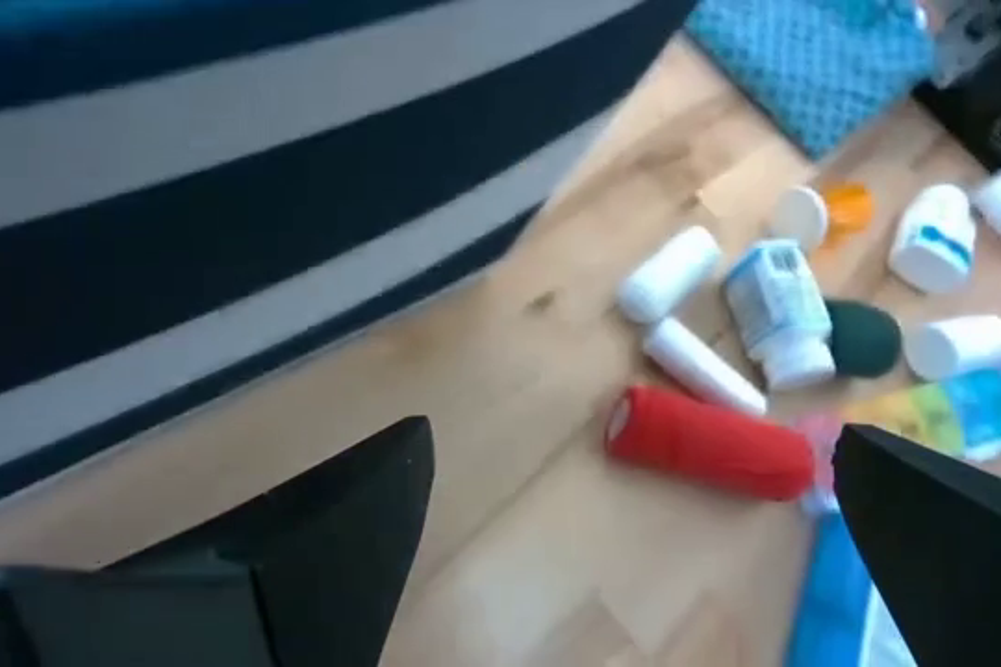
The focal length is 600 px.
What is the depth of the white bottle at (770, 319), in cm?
33.4
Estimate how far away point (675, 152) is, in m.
0.424
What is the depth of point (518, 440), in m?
0.300
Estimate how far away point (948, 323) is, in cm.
40.1
